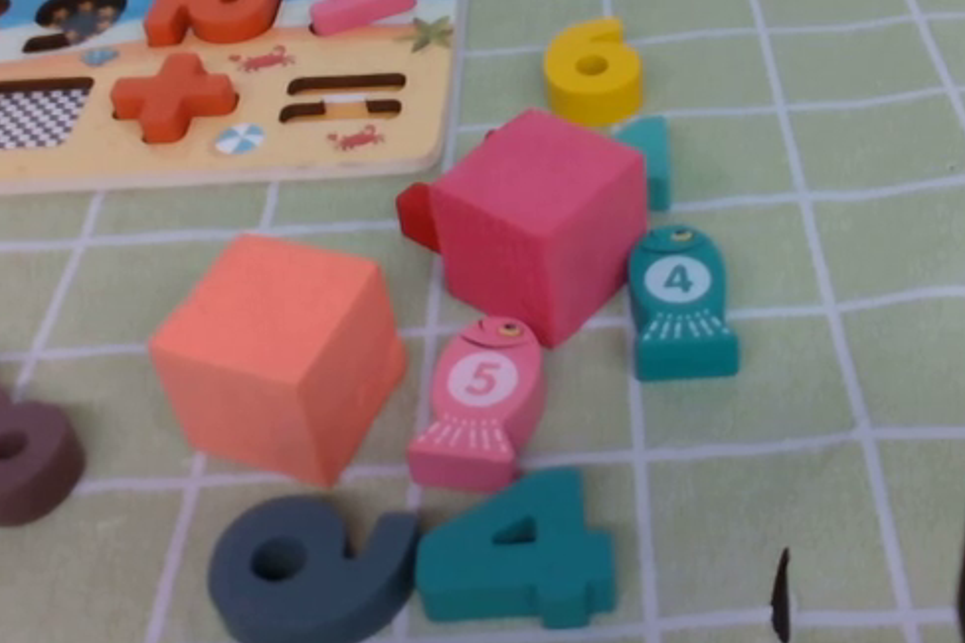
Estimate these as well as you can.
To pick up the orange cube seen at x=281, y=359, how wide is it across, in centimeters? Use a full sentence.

The true width of the orange cube seen at x=281, y=359 is 5.3 cm.

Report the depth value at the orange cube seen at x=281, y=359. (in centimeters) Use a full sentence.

From where the picture was taken, the orange cube seen at x=281, y=359 is about 24.2 cm away.

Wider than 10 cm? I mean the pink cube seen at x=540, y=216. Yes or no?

No

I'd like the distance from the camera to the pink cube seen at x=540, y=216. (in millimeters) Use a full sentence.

Looking through the camera, the pink cube seen at x=540, y=216 is about 267 mm away.

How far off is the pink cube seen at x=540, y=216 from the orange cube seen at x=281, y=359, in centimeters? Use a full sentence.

A straight line from the orange cube seen at x=281, y=359 to the pink cube seen at x=540, y=216 would be 6.4 cm long.

